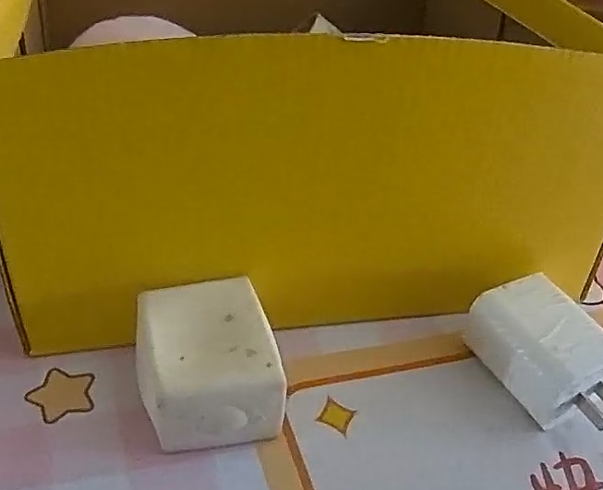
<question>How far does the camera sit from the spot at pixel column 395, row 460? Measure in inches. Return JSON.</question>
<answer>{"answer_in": 8.6}</answer>
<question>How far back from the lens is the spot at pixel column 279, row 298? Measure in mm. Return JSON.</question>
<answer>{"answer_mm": 251}</answer>
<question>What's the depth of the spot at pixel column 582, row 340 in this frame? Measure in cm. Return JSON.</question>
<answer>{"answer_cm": 23.6}</answer>
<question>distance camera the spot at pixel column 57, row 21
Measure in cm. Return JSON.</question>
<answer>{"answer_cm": 36.3}</answer>
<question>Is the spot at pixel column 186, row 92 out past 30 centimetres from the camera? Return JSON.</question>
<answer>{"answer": false}</answer>
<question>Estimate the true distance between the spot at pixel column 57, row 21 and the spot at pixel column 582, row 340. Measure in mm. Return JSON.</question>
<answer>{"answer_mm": 313}</answer>
